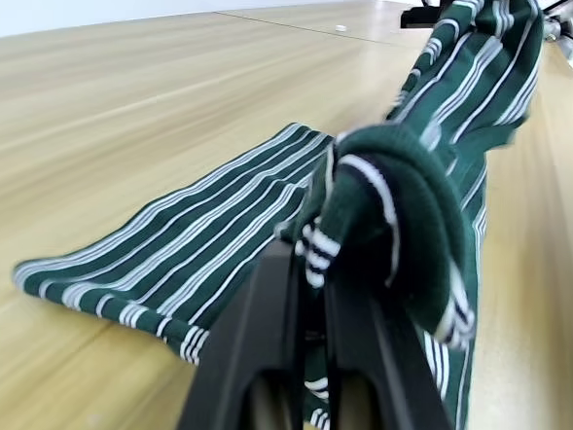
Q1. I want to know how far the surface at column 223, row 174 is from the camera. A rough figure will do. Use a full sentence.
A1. The distance from the camera to the surface at column 223, row 174 is 24 cm.

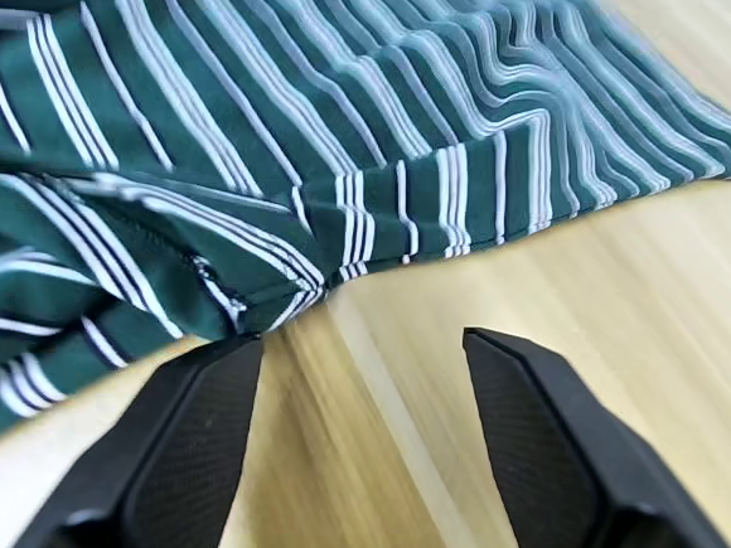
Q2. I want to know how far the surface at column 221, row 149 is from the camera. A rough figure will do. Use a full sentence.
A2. The distance from the camera to the surface at column 221, row 149 is 14 cm.

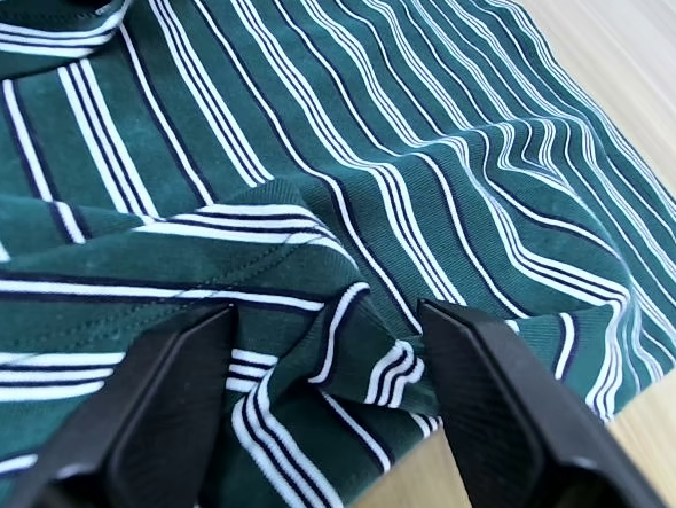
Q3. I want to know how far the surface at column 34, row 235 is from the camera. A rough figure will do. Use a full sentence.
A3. The distance from the camera to the surface at column 34, row 235 is 9 cm.

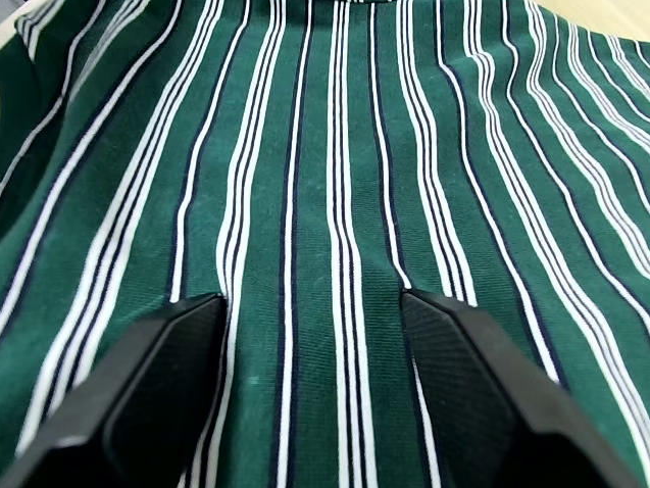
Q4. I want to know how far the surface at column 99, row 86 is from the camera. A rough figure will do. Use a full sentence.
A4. The distance from the camera to the surface at column 99, row 86 is 14 cm.

